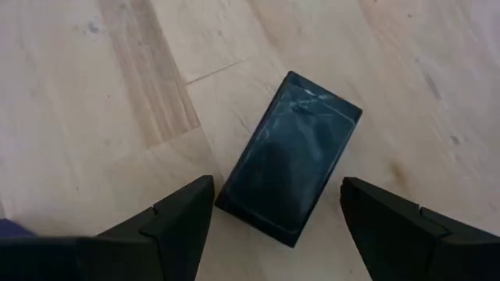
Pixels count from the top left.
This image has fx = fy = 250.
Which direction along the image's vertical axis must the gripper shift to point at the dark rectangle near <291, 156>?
Up.

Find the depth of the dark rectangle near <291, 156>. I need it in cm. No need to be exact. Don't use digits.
Nine centimetres.

